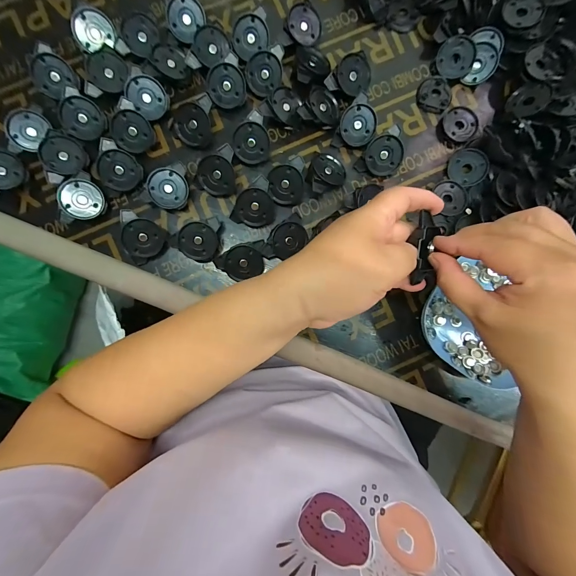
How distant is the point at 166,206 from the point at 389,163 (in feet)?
0.86

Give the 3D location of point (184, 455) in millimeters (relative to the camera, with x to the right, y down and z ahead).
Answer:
(-71, 115, 200)

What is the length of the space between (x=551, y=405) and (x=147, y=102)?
1.524 feet

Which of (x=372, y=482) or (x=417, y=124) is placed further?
(x=417, y=124)

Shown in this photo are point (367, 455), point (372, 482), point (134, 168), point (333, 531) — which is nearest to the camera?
point (333, 531)

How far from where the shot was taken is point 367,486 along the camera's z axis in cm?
20.8

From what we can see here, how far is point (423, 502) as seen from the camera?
202 millimetres

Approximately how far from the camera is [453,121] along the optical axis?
0.35 m

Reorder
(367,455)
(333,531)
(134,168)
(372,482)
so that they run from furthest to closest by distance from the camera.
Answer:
1. (134,168)
2. (367,455)
3. (372,482)
4. (333,531)

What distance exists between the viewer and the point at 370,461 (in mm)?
225

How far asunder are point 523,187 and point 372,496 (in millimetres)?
357

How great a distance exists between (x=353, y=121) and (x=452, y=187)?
141 mm

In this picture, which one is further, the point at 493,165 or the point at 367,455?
the point at 493,165

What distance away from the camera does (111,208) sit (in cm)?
34.2

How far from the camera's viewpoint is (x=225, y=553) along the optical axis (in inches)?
6.14

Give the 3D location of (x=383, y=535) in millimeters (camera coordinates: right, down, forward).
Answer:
(61, 158, 186)

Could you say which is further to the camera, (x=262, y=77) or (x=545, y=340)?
(x=262, y=77)

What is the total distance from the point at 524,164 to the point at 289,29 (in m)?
0.31

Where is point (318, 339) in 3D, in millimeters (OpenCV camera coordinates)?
(36, 61, 342)

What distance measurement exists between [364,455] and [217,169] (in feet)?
1.04

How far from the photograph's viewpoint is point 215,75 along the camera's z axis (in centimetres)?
32.8

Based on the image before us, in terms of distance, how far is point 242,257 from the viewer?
0.33m

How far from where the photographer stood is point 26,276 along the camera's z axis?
2.860 ft
